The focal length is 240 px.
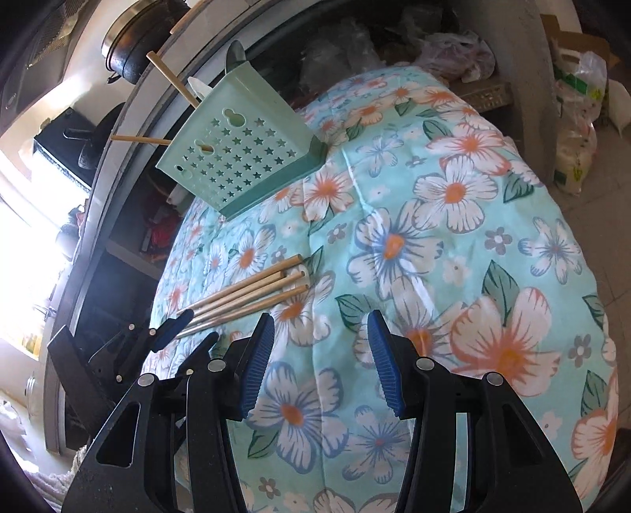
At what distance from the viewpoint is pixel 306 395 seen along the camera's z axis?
0.433 ft

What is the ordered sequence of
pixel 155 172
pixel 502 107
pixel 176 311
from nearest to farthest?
pixel 176 311 → pixel 502 107 → pixel 155 172

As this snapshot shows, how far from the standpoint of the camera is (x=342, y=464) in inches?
3.84

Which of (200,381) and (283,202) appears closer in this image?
(200,381)

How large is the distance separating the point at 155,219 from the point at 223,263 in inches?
36.07

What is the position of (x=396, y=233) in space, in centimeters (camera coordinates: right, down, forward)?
(4.9, -1.7, 15.6)

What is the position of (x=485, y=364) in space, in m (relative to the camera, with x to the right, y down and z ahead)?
(0.082, 0.053, 0.094)

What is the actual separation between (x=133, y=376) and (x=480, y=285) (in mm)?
286

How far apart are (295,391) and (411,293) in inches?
3.65

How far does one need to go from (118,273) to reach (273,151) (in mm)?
1438

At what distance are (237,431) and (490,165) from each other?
27.6cm

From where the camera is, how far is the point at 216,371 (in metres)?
0.07

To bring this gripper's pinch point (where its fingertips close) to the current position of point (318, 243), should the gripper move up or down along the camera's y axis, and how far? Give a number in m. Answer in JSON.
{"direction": "up", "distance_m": 0.049}

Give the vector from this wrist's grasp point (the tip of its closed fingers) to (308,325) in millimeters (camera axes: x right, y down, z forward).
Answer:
(-11, 7, 28)

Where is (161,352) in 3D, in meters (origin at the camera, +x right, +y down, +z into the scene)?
(-0.229, 0.133, 0.270)

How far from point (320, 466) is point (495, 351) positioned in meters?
0.12

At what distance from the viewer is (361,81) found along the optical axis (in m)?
0.33

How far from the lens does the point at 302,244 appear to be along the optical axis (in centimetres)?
20.1

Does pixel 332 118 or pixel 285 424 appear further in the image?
pixel 332 118

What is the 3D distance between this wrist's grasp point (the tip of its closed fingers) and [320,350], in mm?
24

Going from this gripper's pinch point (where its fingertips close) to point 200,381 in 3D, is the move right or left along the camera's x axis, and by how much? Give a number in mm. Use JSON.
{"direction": "left", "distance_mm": 42}

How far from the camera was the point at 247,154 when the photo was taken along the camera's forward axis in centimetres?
24.4

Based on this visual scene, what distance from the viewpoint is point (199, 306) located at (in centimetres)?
26.4

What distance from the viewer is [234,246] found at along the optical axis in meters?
0.26

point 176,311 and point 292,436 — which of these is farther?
point 176,311

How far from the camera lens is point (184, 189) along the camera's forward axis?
0.77m

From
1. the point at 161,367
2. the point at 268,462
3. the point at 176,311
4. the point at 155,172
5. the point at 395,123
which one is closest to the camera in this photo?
the point at 268,462
